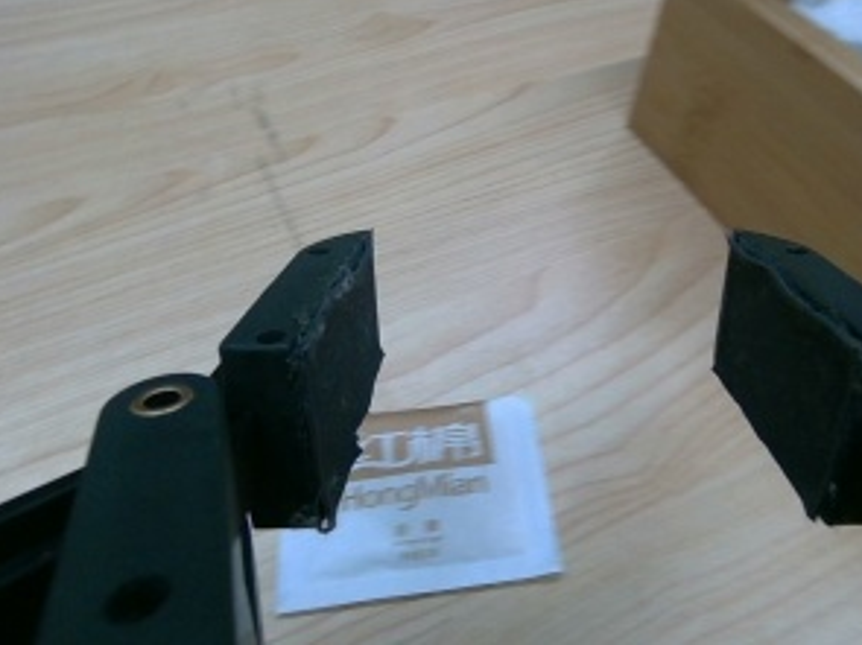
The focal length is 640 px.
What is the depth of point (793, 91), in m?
0.190
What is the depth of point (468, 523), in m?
0.165
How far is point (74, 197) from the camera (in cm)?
21.9
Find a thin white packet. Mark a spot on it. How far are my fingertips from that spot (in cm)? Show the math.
Where the fingertips would meet: pixel (536, 267), depth ~ 10.8 cm
Thin white packet: pixel (445, 526), depth ~ 16.4 cm
Forward = object depth - fingertip depth = 16.4 - 10.8 = 5.6 cm
Right of the fingertips ~ -2.1 cm
Down from the fingertips ~ 6.5 cm
Straight-line distance = sqrt(forward**2 + right**2 + down**2) = sqrt(5.6**2 + (-2.1)**2 + 6.5**2) = 8.8 cm
